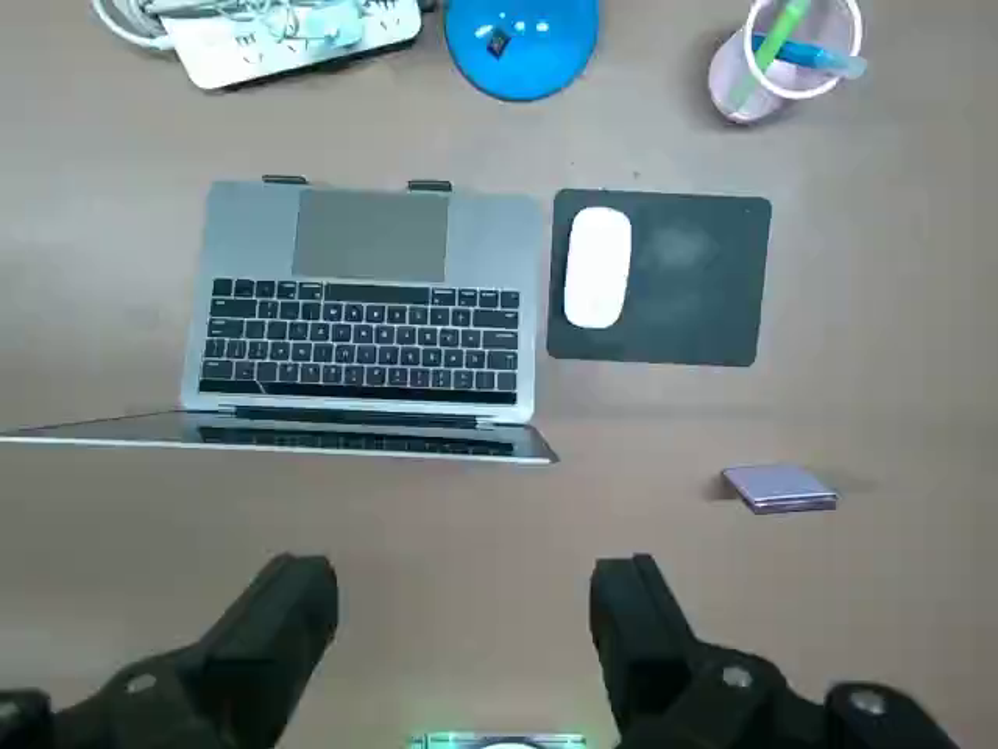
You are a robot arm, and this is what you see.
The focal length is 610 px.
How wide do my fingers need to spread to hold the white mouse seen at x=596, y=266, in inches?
About 2.3 inches, judging by the image.

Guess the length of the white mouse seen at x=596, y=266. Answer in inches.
My estimate is 4.4 inches.

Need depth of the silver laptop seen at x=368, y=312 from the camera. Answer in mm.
The camera is 530 millimetres from the silver laptop seen at x=368, y=312.

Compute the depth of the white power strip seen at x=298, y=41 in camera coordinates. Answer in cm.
I'd say 51.7 centimetres.

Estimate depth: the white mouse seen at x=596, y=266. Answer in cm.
The white mouse seen at x=596, y=266 sits about 56.2 centimetres away.

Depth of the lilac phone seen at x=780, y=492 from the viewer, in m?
About 0.549 metres from the camera.

